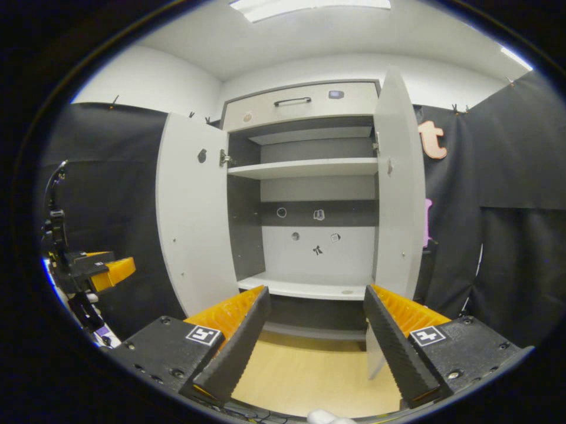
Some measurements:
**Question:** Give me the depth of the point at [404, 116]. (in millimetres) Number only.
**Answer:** 187

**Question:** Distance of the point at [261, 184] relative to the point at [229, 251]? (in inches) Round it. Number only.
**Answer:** 15

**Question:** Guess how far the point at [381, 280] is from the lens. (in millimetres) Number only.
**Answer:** 384

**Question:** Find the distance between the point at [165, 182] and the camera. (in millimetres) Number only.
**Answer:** 392

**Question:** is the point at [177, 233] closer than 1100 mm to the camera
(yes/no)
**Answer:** Yes

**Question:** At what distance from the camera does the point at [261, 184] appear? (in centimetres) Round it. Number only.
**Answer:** 86

